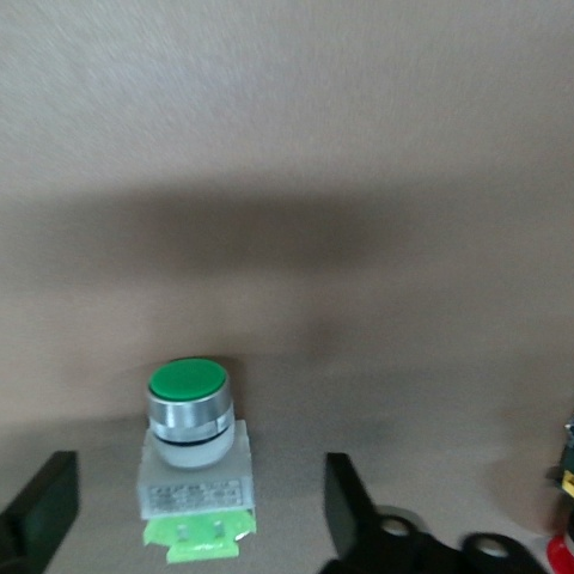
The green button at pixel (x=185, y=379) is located 3.6 cm from the end effector's fingertips.
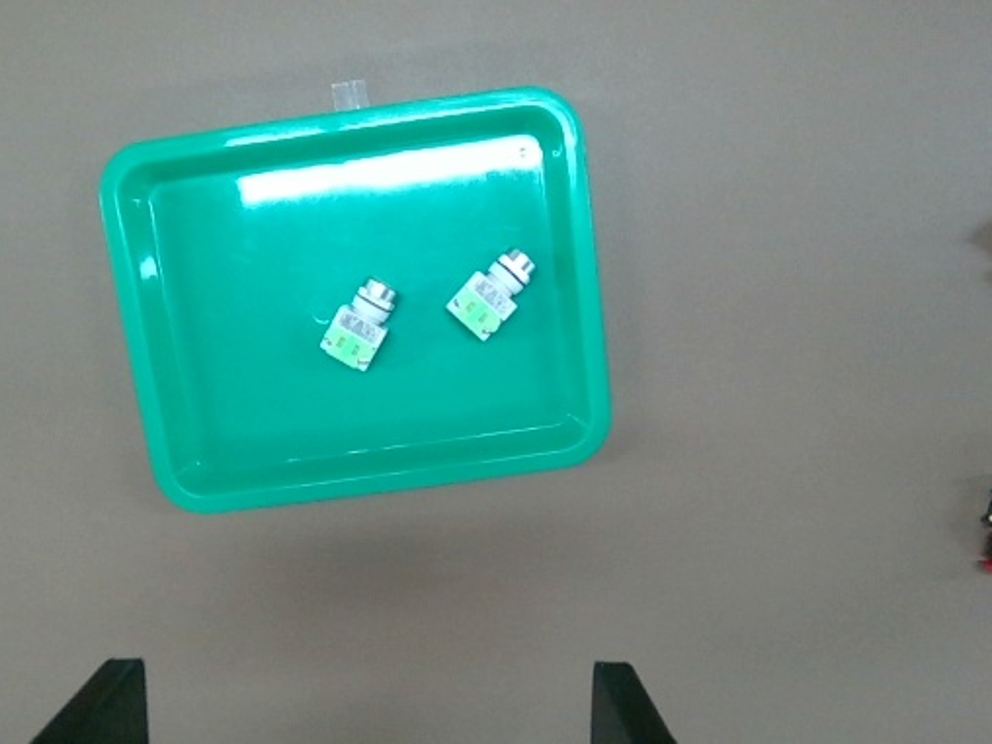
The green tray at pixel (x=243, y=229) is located 43.5 cm from the end effector's fingertips.
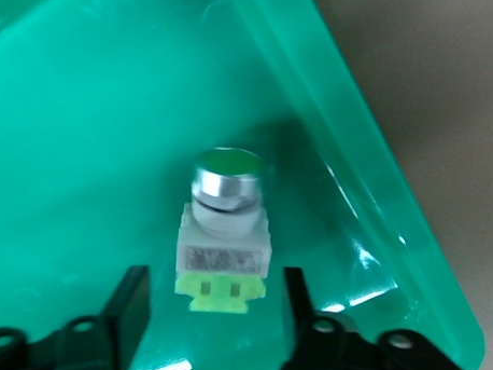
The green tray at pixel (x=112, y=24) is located 10.9 cm from the end effector's fingertips.
